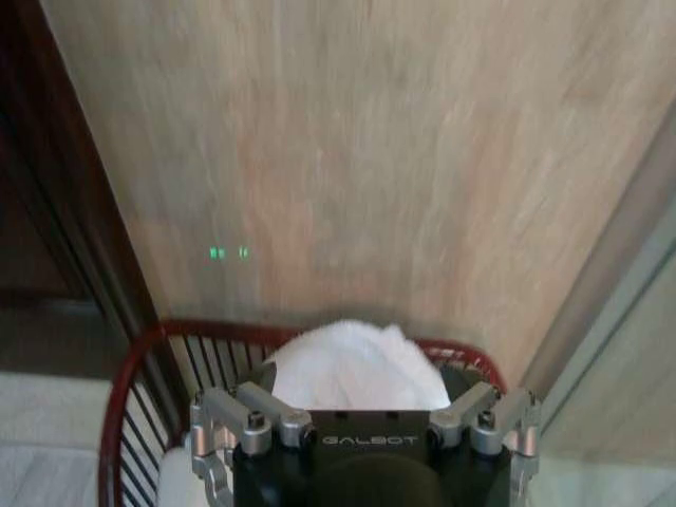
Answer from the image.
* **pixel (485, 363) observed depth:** 42.7cm
